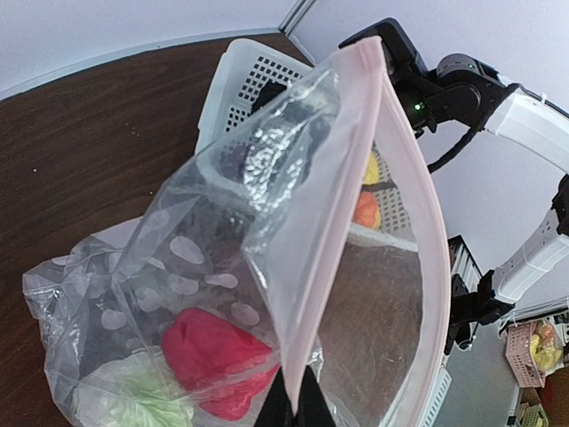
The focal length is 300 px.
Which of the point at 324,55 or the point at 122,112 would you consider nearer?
the point at 122,112

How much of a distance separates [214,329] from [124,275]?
0.108 metres

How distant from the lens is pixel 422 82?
0.259m

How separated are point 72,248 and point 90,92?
0.756ft

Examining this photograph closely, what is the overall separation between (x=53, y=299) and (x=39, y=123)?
9.21 inches

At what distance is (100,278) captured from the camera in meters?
0.240

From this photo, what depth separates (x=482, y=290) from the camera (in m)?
0.487

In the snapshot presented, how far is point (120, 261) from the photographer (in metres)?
0.258

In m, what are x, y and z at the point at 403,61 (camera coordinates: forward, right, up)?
(0.257, 0.111, 0.161)

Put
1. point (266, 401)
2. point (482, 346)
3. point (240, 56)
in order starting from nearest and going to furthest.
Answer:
point (266, 401), point (240, 56), point (482, 346)

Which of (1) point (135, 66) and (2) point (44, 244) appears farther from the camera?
(1) point (135, 66)

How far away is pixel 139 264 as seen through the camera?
26.1 centimetres

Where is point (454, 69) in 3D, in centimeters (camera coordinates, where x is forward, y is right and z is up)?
(23.7, 15.9, 14.9)

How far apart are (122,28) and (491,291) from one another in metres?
0.777

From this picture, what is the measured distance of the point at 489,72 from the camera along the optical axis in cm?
24.2

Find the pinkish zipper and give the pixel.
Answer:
(333,205)

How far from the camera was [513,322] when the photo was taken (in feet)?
2.185

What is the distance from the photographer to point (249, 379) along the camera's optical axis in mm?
196
